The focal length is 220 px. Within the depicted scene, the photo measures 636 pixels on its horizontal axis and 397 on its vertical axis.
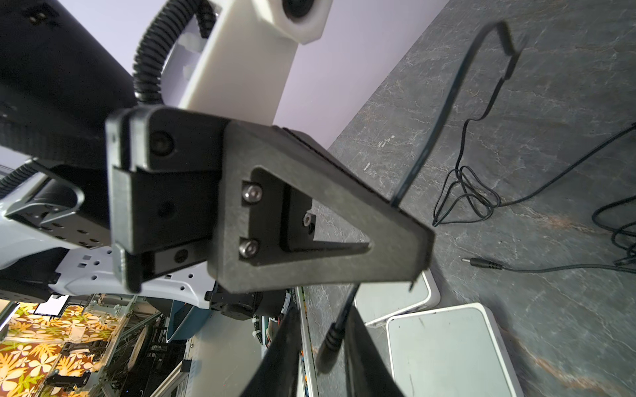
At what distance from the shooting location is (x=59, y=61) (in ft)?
0.331

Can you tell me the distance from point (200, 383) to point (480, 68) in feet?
2.873

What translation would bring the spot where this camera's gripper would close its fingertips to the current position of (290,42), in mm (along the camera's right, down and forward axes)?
(-13, -114, 8)

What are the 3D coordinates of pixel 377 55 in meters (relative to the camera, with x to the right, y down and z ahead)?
(0.135, -0.305, 0.535)

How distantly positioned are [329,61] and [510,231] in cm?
46.8

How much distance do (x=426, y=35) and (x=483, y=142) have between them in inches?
12.02

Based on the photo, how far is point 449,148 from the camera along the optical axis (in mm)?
315

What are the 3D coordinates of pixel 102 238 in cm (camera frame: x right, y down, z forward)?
(-16.5, 3.4, 16.7)

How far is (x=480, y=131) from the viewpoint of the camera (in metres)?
0.290

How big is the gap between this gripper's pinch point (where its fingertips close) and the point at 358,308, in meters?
0.225

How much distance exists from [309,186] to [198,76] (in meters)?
0.061

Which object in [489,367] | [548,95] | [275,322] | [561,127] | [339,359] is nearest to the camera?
[489,367]

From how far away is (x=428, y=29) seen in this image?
18.30 inches

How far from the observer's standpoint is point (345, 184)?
0.243 ft

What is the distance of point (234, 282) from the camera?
0.091 meters

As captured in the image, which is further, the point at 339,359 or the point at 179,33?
the point at 339,359

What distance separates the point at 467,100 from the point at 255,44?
0.338 m

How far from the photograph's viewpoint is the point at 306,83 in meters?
0.534

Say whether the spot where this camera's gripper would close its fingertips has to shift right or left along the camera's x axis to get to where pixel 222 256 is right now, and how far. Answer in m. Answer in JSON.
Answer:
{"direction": "left", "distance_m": 0.040}

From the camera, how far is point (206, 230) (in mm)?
94

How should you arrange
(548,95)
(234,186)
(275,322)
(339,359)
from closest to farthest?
1. (234,186)
2. (548,95)
3. (339,359)
4. (275,322)

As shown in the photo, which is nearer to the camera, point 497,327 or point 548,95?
point 497,327

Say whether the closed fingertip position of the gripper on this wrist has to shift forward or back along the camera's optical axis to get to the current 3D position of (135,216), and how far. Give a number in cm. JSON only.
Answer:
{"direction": "back", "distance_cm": 1.9}

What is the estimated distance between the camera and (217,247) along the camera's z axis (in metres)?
0.095

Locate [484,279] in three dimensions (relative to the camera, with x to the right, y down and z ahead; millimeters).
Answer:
(164, 84, 224)

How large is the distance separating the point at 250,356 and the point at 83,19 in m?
0.663

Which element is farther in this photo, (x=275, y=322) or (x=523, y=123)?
(x=275, y=322)
